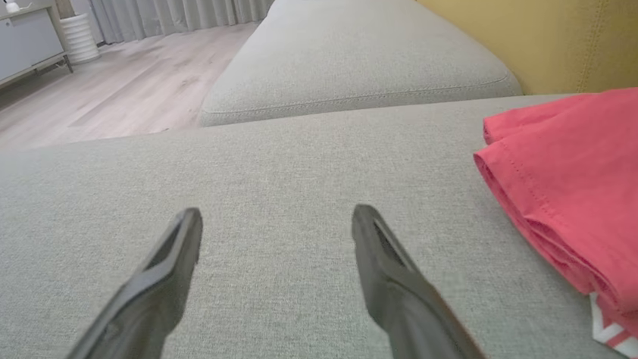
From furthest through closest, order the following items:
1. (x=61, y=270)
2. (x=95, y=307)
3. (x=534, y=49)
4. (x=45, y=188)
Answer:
(x=534, y=49), (x=45, y=188), (x=61, y=270), (x=95, y=307)

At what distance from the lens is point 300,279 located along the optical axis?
22.2 centimetres

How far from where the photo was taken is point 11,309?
218mm

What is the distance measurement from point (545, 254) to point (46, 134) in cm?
199.3

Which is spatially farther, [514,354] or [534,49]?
[534,49]

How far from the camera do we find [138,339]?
0.212 feet

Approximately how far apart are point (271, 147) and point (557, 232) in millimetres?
242

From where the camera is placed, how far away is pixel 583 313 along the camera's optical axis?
7.74 inches

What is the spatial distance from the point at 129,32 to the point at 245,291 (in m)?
4.203

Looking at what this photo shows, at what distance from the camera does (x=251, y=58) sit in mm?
789

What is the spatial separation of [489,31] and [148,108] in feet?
4.902

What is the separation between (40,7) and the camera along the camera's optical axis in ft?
7.805

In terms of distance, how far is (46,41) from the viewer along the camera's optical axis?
2.451 metres

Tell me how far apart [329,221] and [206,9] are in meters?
3.802

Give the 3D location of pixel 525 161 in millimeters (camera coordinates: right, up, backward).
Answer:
(122, 10, -237)

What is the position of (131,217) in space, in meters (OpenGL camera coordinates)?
(-0.151, -0.031, -0.285)

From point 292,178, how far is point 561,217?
18.2 cm

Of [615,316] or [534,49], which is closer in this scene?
[615,316]

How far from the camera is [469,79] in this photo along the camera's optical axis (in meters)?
0.609

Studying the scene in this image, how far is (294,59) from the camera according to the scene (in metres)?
0.713

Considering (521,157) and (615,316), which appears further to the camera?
(521,157)

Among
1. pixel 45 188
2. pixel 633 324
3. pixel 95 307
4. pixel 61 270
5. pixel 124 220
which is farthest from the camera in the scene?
pixel 45 188

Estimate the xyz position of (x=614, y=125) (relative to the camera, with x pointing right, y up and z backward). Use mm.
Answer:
(169, 31, -233)
